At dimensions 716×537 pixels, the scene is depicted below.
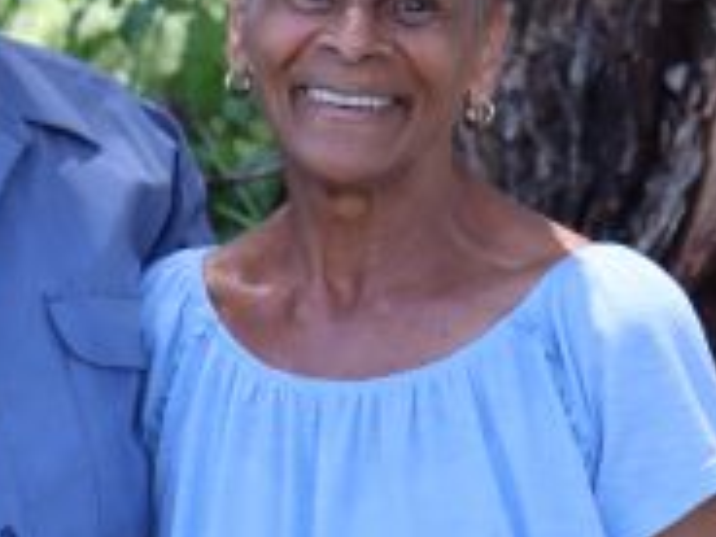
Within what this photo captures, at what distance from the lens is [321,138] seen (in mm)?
3116

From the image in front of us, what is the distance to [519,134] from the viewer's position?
4326 millimetres

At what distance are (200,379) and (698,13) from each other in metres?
1.32

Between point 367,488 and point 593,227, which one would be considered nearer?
point 367,488

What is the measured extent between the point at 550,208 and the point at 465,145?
0.13 meters

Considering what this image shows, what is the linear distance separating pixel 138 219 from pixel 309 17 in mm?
322

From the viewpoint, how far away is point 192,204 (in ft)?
11.4

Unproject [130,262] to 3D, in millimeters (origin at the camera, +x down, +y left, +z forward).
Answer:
(-5, 210, 3250)

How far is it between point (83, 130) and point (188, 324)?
0.26 m

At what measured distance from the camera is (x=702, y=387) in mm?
2985

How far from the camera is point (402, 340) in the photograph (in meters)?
3.08

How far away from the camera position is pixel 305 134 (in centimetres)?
313

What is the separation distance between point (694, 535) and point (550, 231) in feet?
1.07

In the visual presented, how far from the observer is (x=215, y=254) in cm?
327

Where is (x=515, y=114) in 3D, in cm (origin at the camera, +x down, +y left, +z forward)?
(-19, -19, 433)

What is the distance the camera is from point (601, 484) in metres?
2.97

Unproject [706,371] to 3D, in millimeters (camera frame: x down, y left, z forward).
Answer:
(87, -294, 2998)

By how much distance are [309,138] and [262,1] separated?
0.43ft

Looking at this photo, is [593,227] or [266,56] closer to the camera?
[266,56]

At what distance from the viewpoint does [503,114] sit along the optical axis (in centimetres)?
433

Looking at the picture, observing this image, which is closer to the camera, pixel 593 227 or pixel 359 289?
pixel 359 289
